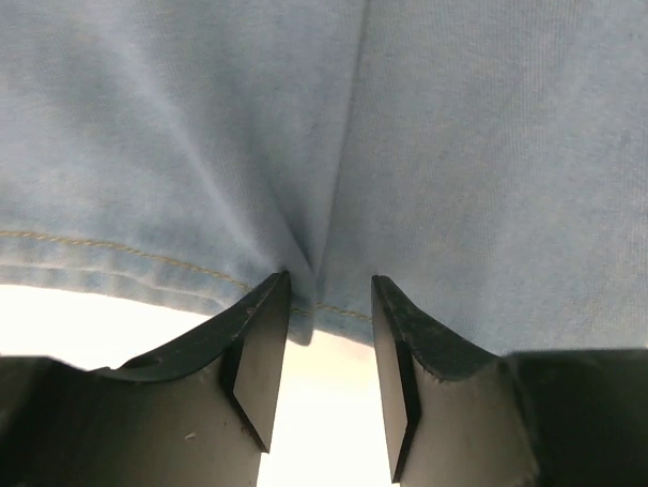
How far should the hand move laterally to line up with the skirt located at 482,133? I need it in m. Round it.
Estimate: 0.05 meters to the right.
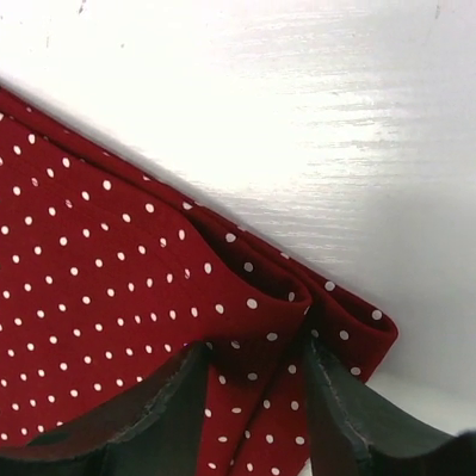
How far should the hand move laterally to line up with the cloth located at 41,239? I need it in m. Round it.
Estimate: 0.08 meters to the left.
